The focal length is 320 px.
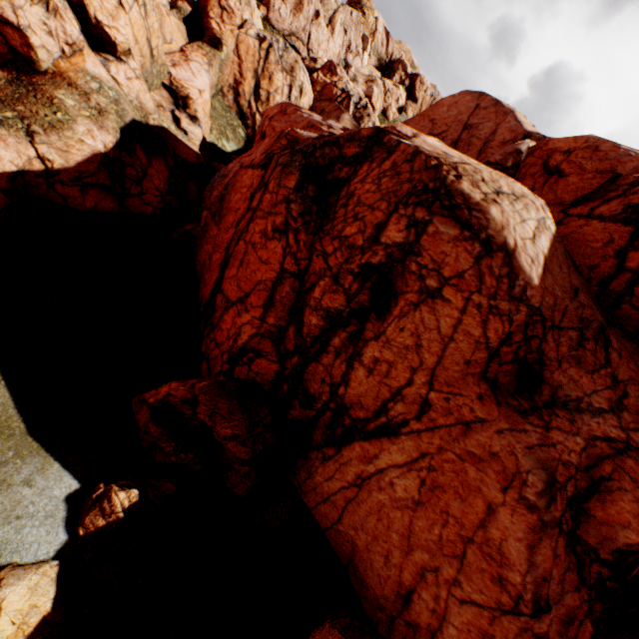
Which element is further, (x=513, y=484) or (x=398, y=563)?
(x=398, y=563)

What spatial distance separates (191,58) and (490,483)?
109 ft

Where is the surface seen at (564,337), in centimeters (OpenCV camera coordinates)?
(774, 58, 1009)

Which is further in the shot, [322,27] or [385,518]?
[322,27]

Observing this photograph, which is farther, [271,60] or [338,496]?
[271,60]

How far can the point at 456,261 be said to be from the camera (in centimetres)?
955

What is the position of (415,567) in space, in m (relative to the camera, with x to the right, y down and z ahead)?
(2.93, 7.55, 9.73)

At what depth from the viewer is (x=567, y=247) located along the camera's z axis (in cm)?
1484

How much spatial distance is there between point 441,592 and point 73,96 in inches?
946

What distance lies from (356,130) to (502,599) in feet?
52.3

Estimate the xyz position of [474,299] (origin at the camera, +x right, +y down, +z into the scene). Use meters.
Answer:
(4.61, -0.61, 9.48)

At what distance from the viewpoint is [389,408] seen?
1075cm

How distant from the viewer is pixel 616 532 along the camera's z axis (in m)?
9.02

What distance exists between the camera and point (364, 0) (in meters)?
51.6

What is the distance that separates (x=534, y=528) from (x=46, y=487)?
43.2ft

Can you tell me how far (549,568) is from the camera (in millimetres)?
8688

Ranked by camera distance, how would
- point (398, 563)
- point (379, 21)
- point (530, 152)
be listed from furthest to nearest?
point (379, 21)
point (530, 152)
point (398, 563)

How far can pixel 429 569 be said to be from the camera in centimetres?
955

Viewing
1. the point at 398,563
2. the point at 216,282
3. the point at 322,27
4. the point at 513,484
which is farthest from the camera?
the point at 322,27

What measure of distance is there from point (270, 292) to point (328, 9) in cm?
5016

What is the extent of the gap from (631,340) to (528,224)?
565cm

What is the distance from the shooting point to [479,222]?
956 centimetres

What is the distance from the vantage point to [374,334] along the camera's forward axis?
10484mm
